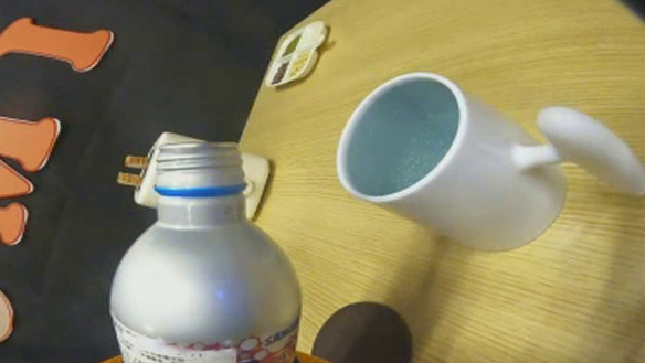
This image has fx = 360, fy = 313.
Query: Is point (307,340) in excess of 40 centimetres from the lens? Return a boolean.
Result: false
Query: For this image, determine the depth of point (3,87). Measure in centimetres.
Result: Looks like 50.6 centimetres.
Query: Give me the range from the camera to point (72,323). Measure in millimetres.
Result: It's 656 millimetres away.
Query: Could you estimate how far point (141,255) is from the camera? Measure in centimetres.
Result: Maybe 9.0 centimetres.
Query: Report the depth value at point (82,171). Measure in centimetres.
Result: About 62.2 centimetres from the camera.
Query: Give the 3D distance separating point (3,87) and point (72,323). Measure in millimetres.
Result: 675 millimetres
